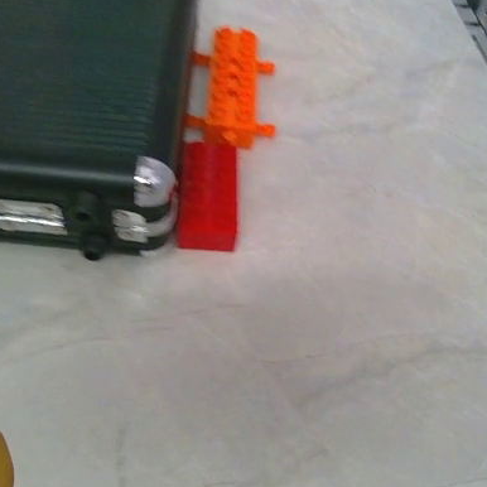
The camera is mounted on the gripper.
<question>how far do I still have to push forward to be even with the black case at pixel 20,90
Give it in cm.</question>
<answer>Roughly 17.4 cm ahead of the tips.</answer>
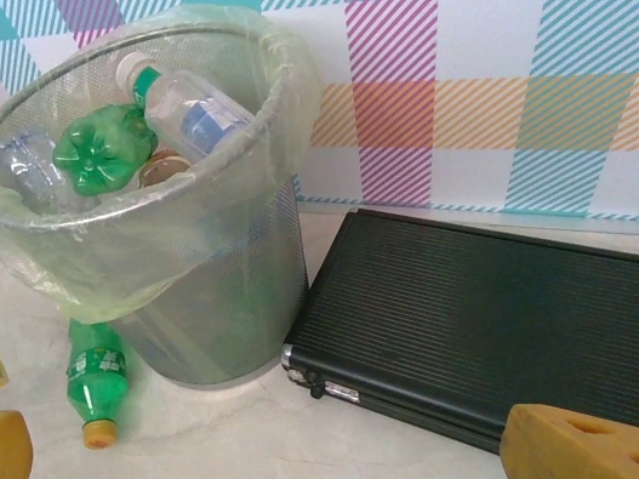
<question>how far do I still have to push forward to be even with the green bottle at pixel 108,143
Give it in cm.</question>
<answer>Roughly 29.2 cm ahead of the tips.</answer>
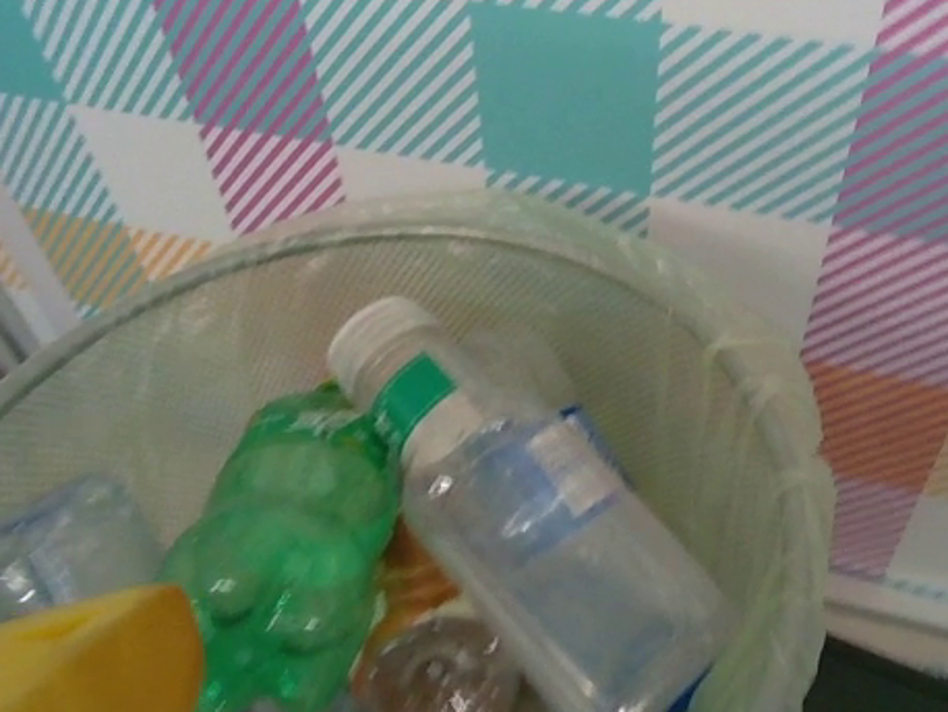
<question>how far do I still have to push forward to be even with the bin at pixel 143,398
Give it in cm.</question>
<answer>Roughly 19.1 cm ahead of the tips.</answer>
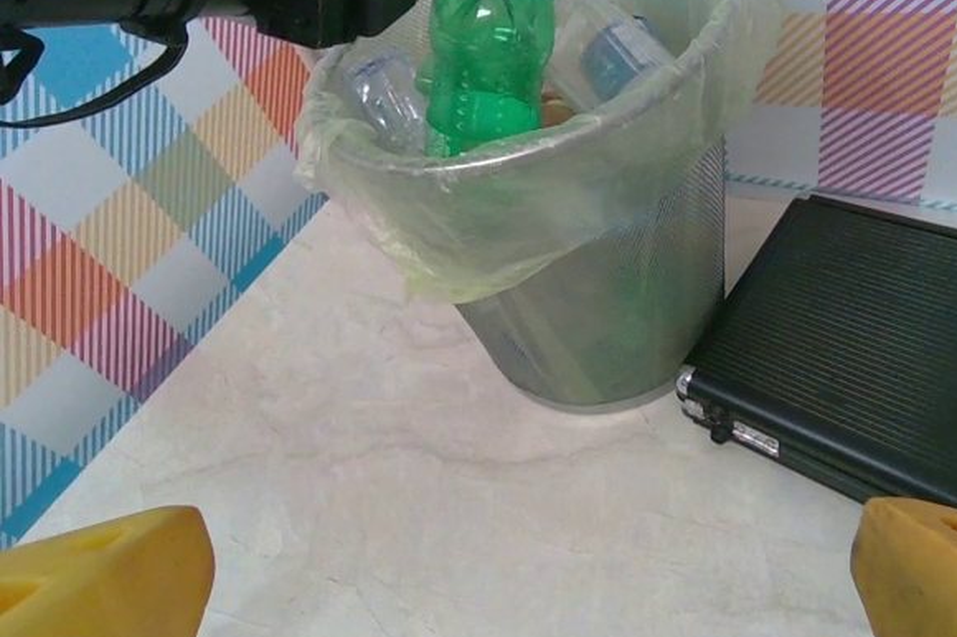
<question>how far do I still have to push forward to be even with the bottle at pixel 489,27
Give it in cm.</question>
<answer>Roughly 33.3 cm ahead of the tips.</answer>
